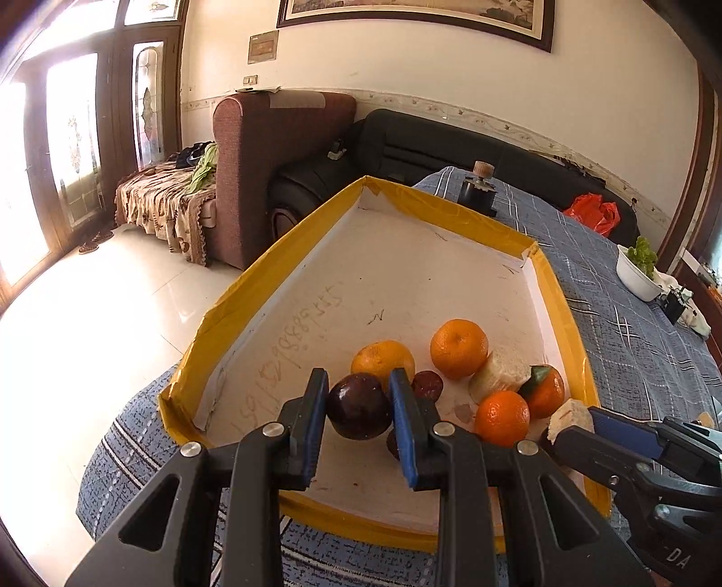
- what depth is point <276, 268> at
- 17.7 cm
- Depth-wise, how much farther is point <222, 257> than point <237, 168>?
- 36.4 cm
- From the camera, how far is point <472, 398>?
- 15.9 cm
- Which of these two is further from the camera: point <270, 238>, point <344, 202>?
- point <270, 238>
